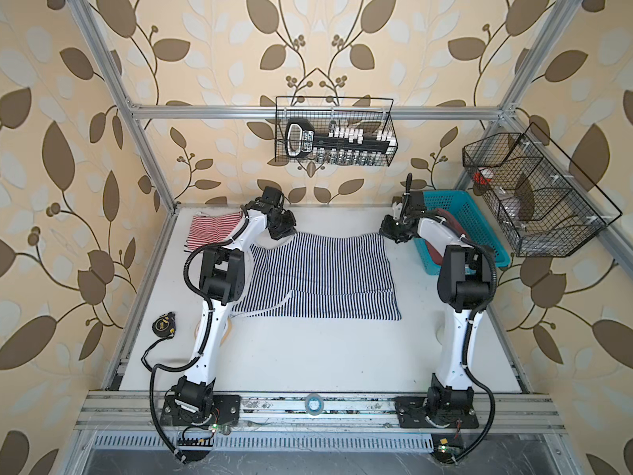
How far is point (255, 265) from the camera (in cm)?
104.4
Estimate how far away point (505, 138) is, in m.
0.939
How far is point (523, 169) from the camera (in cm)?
82.1
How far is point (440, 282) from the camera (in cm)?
64.6
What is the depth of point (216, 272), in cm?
68.8
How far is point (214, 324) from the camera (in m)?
0.668
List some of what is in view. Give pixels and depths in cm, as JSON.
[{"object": "red white item in basket", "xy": [487, 173], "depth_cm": 88.5}, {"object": "black handled tool in basket", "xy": [302, 141], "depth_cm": 85.3}]
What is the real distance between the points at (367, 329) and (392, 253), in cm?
31.5
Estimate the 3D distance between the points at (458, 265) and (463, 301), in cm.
7.5
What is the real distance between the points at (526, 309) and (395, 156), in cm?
59.3
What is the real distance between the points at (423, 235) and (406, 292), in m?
0.283
